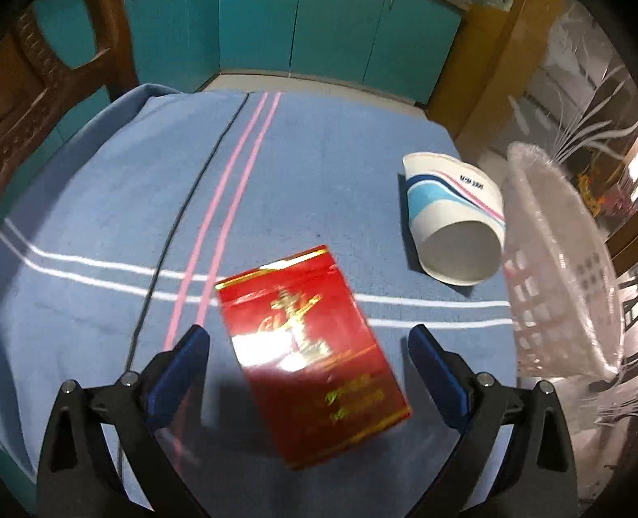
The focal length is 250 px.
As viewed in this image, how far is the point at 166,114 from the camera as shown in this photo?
0.193 meters

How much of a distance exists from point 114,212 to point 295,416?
0.176m

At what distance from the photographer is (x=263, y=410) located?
3.14 inches

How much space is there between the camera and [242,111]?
0.675ft

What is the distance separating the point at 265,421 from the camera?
7.8 centimetres

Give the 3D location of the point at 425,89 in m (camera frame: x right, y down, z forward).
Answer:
(0.634, -0.984, 1.120)

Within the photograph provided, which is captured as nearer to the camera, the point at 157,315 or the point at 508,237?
the point at 157,315

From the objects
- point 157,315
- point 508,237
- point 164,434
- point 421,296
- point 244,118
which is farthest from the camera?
point 244,118

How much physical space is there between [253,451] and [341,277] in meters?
0.092

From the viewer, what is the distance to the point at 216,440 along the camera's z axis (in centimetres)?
8.5

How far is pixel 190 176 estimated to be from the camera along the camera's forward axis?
0.516 ft

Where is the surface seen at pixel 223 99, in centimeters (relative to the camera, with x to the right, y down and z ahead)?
(-10.1, -17.3, 21.5)

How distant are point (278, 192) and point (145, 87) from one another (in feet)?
0.809

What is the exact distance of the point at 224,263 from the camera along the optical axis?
13.0 centimetres

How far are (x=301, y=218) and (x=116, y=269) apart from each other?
12.2 centimetres

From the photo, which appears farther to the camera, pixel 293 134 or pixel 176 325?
pixel 293 134

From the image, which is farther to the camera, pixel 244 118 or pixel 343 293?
pixel 244 118

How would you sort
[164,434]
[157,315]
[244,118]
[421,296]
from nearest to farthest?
[164,434], [157,315], [421,296], [244,118]

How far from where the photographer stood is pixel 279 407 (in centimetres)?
8.1

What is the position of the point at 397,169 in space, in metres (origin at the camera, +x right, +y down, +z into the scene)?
(0.065, -0.073, 0.188)

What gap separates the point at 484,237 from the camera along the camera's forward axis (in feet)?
0.347

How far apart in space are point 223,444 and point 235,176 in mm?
164

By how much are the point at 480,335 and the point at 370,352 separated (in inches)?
3.43
